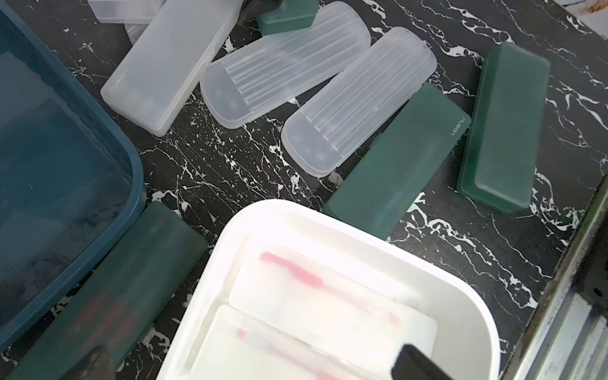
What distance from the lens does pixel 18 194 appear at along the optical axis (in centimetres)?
25.4

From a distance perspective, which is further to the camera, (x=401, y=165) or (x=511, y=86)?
(x=511, y=86)

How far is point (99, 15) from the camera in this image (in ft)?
0.961

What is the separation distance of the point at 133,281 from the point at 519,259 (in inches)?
16.49

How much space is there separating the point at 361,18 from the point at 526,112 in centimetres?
22.6

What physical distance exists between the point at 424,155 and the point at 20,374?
0.433 meters

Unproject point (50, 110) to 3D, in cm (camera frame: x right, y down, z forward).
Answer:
(-27.8, -8.2, 28.0)

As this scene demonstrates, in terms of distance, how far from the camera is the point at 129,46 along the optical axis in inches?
12.81

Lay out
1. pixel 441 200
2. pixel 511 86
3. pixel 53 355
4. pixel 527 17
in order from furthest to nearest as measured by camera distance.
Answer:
pixel 527 17
pixel 511 86
pixel 441 200
pixel 53 355

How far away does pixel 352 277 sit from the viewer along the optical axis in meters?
0.303

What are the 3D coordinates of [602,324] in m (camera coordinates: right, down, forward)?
(0.325, 0.141, 0.379)

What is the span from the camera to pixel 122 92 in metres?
0.267

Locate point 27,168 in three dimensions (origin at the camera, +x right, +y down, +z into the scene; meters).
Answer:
(-0.289, -0.021, 0.262)

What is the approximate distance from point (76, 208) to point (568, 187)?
57.4 centimetres

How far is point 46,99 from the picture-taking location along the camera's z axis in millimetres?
282

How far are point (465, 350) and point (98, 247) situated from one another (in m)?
0.320

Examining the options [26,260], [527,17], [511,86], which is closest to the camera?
[26,260]

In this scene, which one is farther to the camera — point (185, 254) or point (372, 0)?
point (372, 0)

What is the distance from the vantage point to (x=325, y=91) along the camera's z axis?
35.9cm

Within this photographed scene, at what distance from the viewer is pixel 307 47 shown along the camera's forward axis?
14.49 inches

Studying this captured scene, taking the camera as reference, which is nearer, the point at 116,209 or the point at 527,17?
the point at 116,209

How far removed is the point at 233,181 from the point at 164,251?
0.102 meters

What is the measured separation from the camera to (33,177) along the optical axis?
0.262 meters
